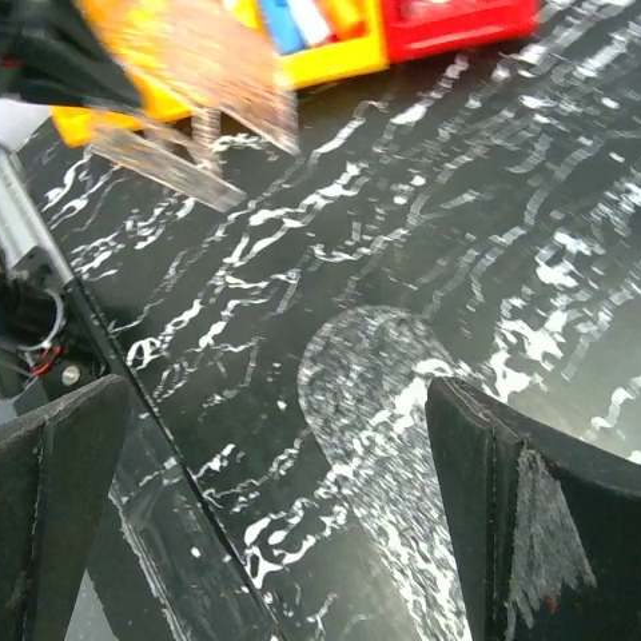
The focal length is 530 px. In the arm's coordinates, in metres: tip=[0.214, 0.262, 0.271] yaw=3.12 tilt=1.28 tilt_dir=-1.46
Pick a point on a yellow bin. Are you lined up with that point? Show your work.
Yellow bin: at (359, 56)
Where the gripper would land if lowered straight down: (424, 471)
Error right in the picture: about -0.017 m
Error up in the picture: about 0.345 m
Picture right, in the arm's axes = (cos(yaw), sin(yaw)) = (cos(3.12), sin(3.12)) = (-1.000, 0.022)
Picture up, in the arm's axes = (-sin(yaw), cos(yaw)) = (-0.022, -1.000)
Move = error right * picture right + error up * picture up = -0.017 * (-1.000, 0.022) + 0.345 * (-0.022, -1.000) = (0.009, -0.345) m
Goal = tip + move = (0.214, 0.262) + (0.009, -0.345) = (0.223, -0.083) m
Length of the move = sqrt(0.009^2 + (-0.345)^2) = 0.345 m
Lined up (within 0.02 m)? 0.345 >= 0.02, so no
